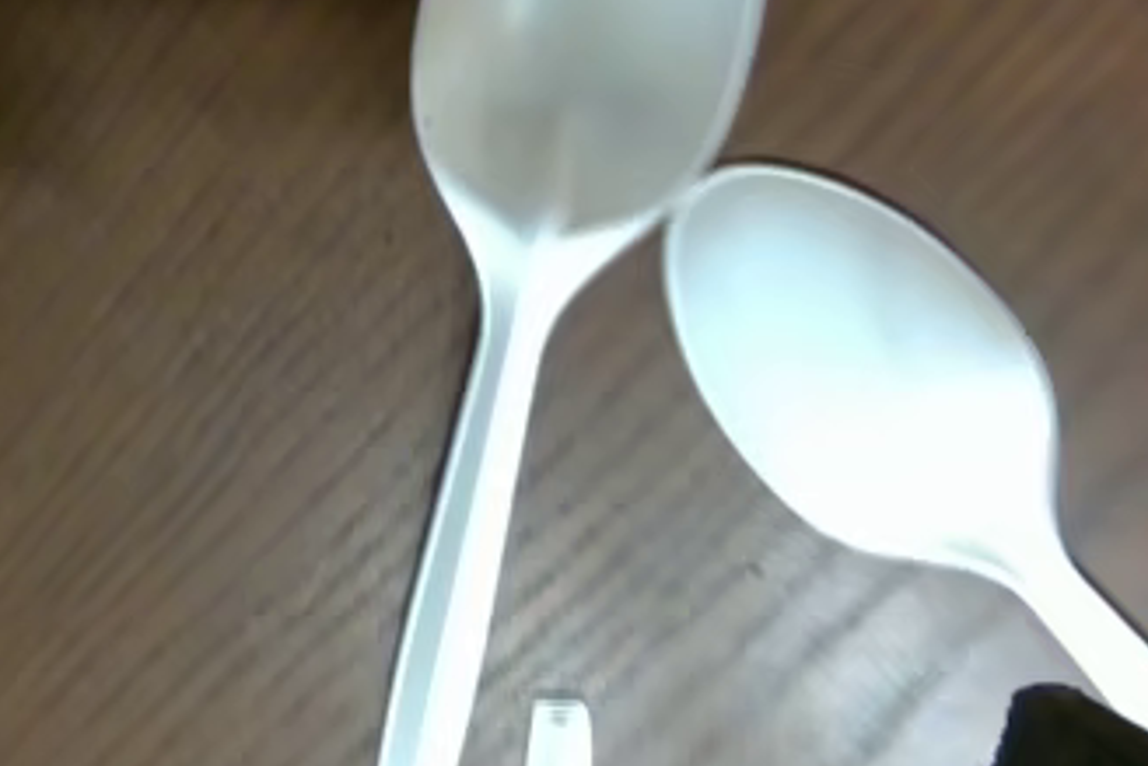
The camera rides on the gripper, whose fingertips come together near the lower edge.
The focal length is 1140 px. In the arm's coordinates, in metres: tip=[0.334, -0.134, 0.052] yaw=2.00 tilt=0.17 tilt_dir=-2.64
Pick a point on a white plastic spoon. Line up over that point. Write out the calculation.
White plastic spoon: pixel (859, 351)
Spot straight below the gripper: (461, 485)
Gap right in the image ≈ 0.051 m
Gap up in the image ≈ 0.021 m
Image right, in the arm's axes = (cos(yaw), sin(yaw)) = (cos(2.00), sin(2.00)) = (-0.416, 0.909)
Image up, in the arm's axes = (-sin(yaw), cos(yaw)) = (-0.909, -0.416)
Move = gap right * image right + gap up * image up = 0.051 * (-0.416, 0.909) + 0.021 * (-0.909, -0.416) = (-0.040, 0.038) m
Goal = tip + move = (0.334, -0.134) + (-0.040, 0.038) = (0.294, -0.096) m
Distance to move = sqrt((-0.040)^2 + 0.038^2) = 0.055 m
Lined up before the move (within 0.02 m)? 0.055 >= 0.02, so no
